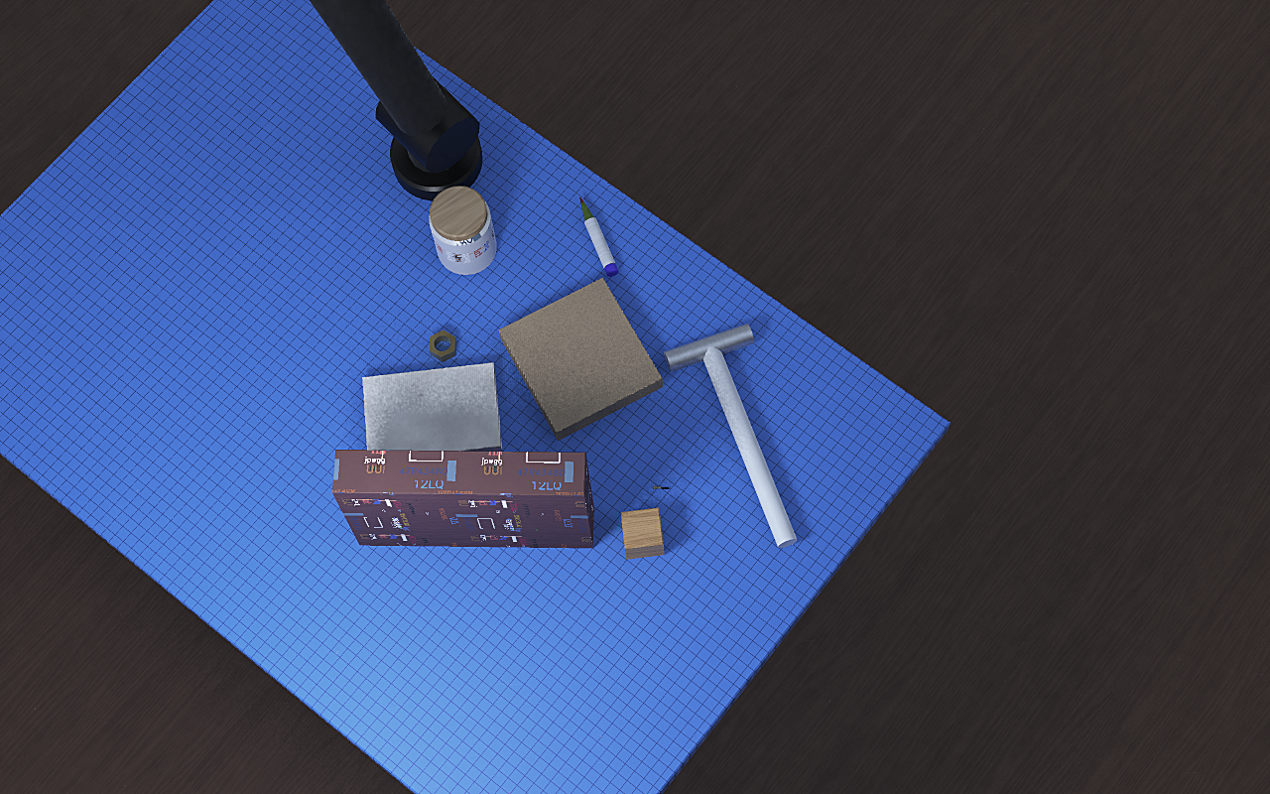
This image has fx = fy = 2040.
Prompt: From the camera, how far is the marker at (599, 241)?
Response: 259cm

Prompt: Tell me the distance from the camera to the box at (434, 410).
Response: 250cm

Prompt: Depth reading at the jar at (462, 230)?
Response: 250cm

